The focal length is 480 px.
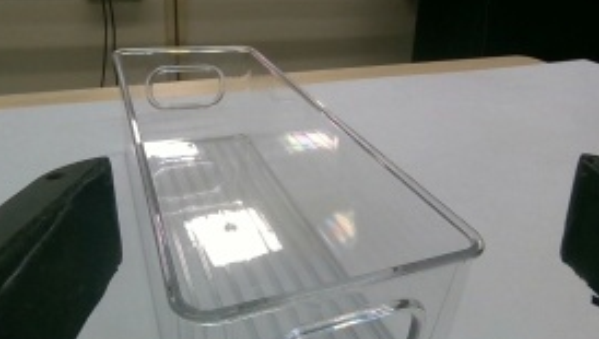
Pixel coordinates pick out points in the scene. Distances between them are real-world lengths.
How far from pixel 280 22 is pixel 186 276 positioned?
156.8 centimetres

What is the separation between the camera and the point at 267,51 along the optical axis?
5.645 ft

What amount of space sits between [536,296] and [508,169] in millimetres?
144

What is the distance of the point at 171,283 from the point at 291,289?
4.59 inches

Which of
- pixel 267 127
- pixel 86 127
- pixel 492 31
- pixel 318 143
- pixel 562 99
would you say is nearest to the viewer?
pixel 318 143

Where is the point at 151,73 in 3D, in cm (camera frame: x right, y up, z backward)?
(-10.2, 6.7, -32.3)

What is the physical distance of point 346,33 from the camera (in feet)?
6.051

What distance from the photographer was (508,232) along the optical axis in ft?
0.950

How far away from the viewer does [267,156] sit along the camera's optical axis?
1.105ft

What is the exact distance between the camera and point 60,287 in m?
0.073

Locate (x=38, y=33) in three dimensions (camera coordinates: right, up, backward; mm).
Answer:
(-739, 383, -1305)

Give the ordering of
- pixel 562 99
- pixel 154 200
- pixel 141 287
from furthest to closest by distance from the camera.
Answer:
pixel 562 99 → pixel 141 287 → pixel 154 200

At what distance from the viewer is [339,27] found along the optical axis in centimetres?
181.6

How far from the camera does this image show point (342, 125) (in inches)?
8.95

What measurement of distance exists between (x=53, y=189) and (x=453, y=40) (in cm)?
164.0

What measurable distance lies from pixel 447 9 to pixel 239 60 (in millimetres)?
1334

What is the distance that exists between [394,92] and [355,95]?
0.045 metres

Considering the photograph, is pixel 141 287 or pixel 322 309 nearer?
pixel 322 309

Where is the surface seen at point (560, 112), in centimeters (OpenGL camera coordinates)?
(26.8, 5.9, -48.5)

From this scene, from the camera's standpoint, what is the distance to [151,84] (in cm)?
33.2

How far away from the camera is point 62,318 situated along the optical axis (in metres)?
0.074

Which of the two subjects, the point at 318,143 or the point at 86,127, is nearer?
the point at 318,143
